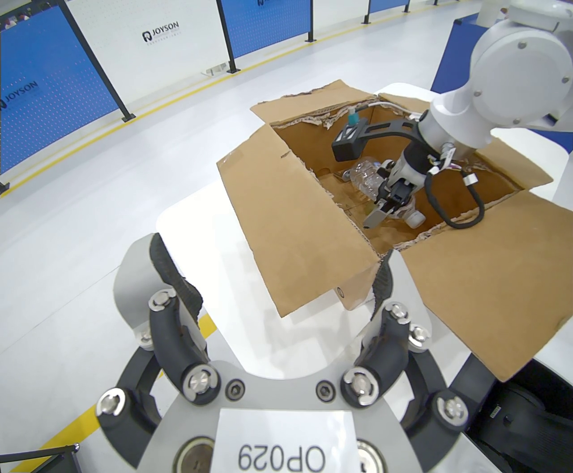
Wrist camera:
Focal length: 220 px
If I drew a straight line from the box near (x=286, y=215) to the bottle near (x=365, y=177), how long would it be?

Approximately 0.9 feet.

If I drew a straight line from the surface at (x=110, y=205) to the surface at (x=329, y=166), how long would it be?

Approximately 5.3 feet.

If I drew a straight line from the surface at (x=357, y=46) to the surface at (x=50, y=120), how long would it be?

Approximately 12.2 feet.

